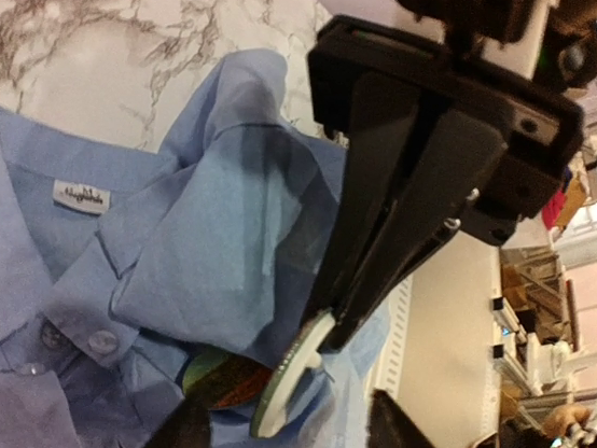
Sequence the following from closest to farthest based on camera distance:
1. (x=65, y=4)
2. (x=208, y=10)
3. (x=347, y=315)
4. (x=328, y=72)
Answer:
1. (x=347, y=315)
2. (x=328, y=72)
3. (x=65, y=4)
4. (x=208, y=10)

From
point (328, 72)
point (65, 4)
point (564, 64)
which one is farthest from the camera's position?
point (65, 4)

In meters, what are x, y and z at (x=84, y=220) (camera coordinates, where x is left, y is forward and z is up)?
(0.110, 0.168, 0.002)

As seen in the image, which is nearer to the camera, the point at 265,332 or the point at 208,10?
the point at 265,332

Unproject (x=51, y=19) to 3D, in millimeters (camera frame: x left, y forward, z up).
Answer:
(166, 182, 138)

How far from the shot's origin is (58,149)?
17.2 centimetres

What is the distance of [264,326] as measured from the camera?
11.1cm

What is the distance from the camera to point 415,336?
42.7 centimetres

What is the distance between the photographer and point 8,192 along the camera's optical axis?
0.431 feet

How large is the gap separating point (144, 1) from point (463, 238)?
63.8 cm

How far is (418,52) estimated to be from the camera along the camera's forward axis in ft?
0.342

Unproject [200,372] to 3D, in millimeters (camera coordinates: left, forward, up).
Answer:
(34, 120, -52)

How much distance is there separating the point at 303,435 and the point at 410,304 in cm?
37.5

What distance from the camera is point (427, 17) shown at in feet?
0.240

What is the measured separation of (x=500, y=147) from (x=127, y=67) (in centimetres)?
23.8

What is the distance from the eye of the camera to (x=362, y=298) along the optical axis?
0.093m

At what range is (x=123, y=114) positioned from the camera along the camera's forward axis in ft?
0.700

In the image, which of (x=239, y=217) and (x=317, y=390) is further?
(x=239, y=217)

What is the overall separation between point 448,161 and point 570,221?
418.6 centimetres

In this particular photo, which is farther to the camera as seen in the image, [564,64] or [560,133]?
[564,64]

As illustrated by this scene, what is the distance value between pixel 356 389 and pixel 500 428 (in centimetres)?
75.5

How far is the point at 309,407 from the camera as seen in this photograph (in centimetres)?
9.2

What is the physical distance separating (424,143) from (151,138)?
0.603 ft
